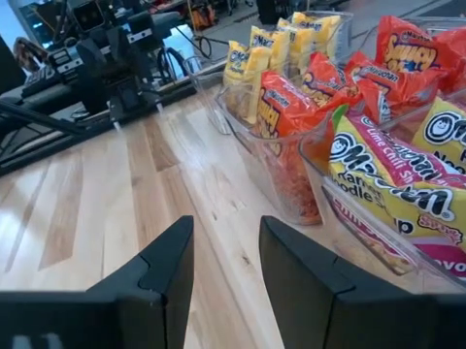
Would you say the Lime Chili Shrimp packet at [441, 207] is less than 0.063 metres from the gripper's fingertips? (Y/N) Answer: N
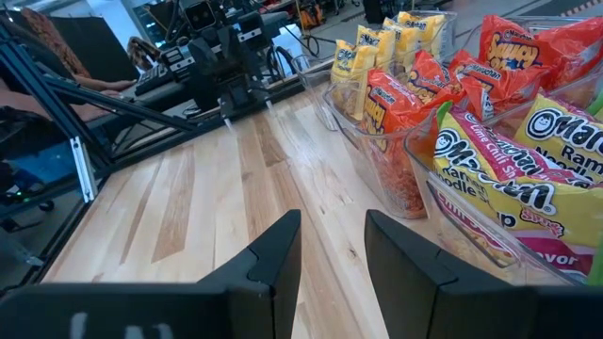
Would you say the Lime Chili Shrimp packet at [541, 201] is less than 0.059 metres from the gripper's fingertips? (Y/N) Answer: N
